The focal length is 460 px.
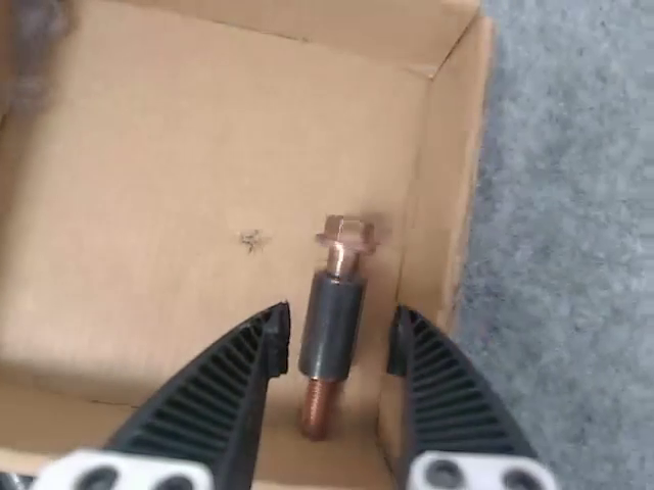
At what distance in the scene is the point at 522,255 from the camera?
0.754ft

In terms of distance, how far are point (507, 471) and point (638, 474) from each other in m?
0.204

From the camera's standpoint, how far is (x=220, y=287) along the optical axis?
19.4cm

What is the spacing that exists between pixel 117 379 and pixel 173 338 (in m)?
0.027

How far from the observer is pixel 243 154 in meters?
0.201

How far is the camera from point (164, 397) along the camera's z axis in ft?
0.293

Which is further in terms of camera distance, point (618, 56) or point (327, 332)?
point (618, 56)

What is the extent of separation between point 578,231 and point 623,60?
94 millimetres

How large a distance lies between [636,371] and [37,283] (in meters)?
0.278

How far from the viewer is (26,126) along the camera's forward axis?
193mm

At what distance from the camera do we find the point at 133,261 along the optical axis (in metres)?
0.192

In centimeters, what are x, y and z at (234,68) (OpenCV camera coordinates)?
(-3.8, -7.5, 20.4)

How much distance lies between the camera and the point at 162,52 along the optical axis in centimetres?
20.2

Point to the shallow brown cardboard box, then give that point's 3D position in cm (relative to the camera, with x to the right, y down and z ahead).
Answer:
[154, 183], at (-7.1, -2.4, 19.6)

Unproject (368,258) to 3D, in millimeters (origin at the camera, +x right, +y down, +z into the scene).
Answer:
(20, 8, 202)

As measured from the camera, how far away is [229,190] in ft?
0.652
